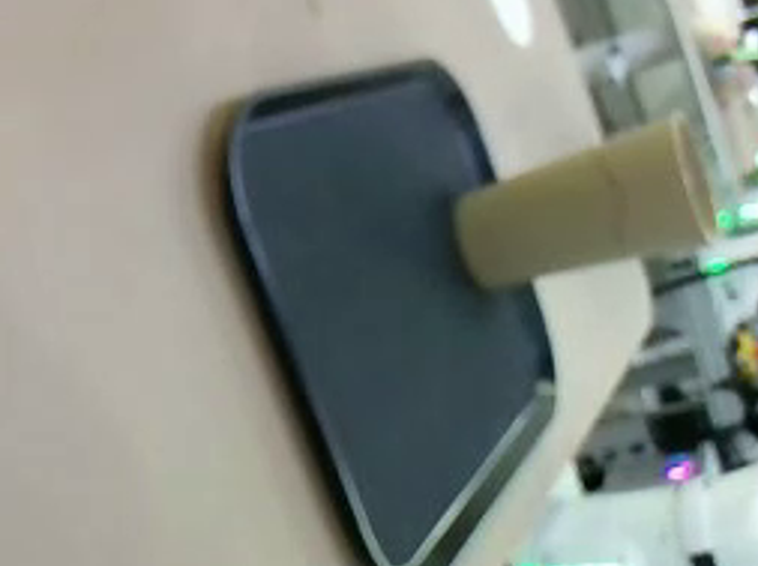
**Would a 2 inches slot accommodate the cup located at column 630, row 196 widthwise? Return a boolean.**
false

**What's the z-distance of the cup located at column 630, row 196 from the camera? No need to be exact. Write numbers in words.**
twenty-five inches

